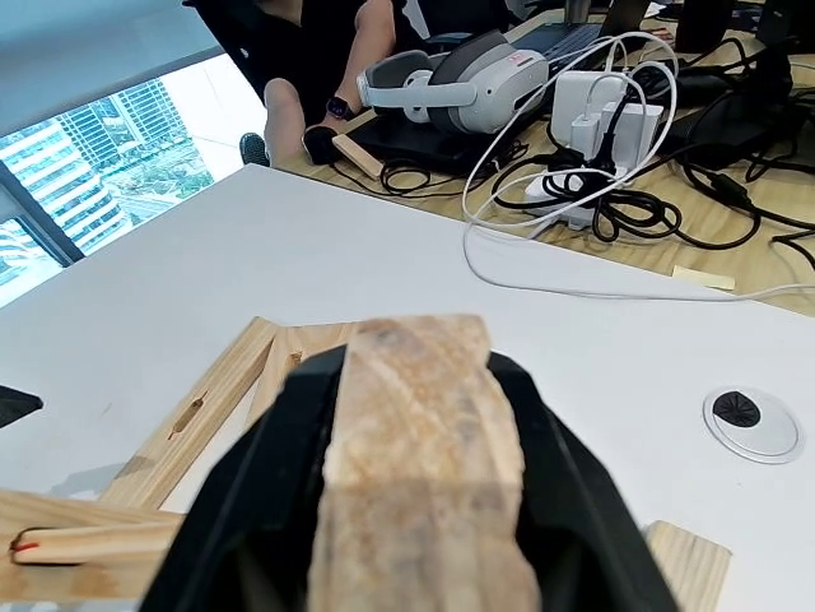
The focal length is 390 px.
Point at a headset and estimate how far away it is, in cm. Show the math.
Location: (471, 89)
Opposite edges: (447, 53), (466, 133)
Span in pixels = sqrt((466 - 447)**2 + (133 - 53)**2) = 82 px
Real span ~ 10.4 cm
Distance = focal length * real span / span in pixels = 390 * 10.4 / 82 = 49.5 cm
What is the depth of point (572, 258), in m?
0.339
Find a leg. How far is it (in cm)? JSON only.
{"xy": [284, 130], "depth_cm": 71.9}
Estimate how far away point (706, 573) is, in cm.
17.4
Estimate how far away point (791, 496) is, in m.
0.204
